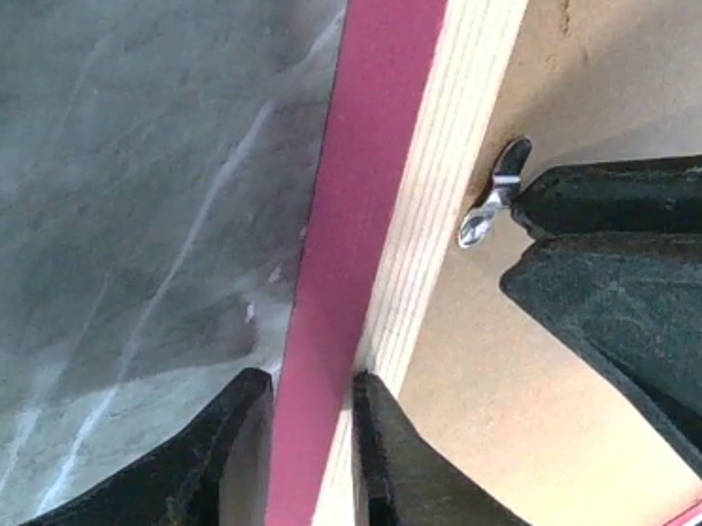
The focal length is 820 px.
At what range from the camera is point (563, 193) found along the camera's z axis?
0.14m

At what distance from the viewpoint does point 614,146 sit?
0.531 ft

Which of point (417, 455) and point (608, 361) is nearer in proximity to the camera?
point (417, 455)

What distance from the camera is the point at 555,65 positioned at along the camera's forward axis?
0.13 m

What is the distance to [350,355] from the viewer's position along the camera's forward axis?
0.14 metres

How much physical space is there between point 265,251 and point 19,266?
4.2cm

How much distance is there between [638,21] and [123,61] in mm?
86

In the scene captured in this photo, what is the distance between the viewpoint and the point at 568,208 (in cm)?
14.6

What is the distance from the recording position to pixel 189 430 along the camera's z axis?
10.8 centimetres

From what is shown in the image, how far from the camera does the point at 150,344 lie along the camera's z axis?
139 millimetres

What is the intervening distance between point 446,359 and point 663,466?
0.24m

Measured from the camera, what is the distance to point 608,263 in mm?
123

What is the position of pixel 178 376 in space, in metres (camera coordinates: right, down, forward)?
(-0.032, 0.021, 0.149)

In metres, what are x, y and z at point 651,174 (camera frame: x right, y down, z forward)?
(0.051, -0.015, 0.139)

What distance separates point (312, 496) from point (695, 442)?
7.6 centimetres

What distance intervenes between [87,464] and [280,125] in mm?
75

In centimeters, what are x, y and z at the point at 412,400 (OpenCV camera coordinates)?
(1.4, 3.2, 18.6)

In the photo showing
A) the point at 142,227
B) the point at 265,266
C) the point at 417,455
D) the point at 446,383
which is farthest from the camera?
the point at 446,383

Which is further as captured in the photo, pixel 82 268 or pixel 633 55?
pixel 633 55

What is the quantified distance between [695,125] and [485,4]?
0.304ft

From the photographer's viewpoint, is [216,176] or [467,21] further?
[216,176]

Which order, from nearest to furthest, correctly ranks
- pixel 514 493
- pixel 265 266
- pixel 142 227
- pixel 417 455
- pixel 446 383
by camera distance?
pixel 417 455 → pixel 142 227 → pixel 265 266 → pixel 446 383 → pixel 514 493

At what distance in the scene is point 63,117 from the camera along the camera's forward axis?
0.10 meters
